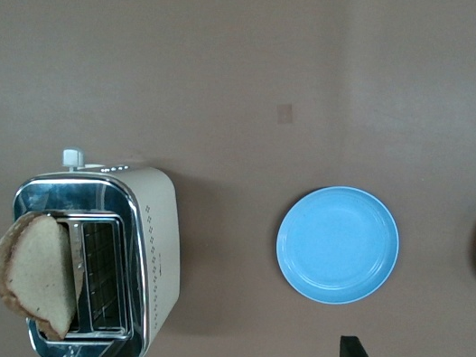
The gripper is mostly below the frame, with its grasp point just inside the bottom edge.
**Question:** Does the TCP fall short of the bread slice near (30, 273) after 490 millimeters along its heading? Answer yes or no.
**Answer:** no

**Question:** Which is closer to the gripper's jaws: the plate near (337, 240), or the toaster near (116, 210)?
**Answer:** the toaster

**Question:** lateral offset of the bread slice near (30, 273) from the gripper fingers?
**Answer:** 232 millimeters left

